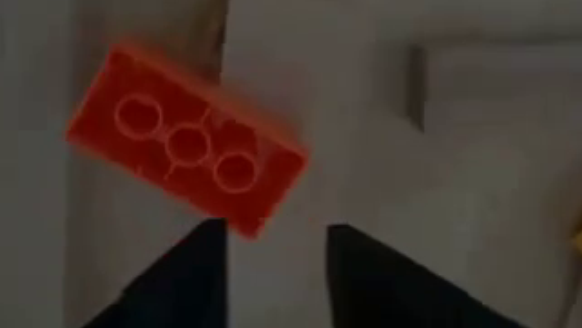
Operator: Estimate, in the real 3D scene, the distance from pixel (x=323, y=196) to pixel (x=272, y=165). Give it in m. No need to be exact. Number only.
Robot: 0.04
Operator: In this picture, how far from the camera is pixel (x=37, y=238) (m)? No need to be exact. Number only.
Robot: 0.19
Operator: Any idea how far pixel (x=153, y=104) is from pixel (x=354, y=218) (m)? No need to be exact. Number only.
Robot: 0.08
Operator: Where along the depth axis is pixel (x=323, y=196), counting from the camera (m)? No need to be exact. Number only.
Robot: 0.20
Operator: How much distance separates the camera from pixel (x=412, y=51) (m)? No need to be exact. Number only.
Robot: 0.19
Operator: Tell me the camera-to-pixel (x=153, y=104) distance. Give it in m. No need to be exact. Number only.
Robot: 0.15
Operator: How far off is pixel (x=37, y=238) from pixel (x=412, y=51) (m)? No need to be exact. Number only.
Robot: 0.14
